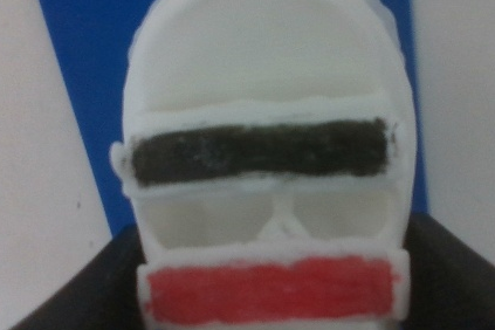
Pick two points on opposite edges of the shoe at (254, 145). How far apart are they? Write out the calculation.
Physical size: about 9.3 cm
Endpoints: (112, 145), (416, 145)
Apparent size = 416 - 112 = 304 px
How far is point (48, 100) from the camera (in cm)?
15.6
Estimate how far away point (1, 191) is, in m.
0.163
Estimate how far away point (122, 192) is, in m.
0.166
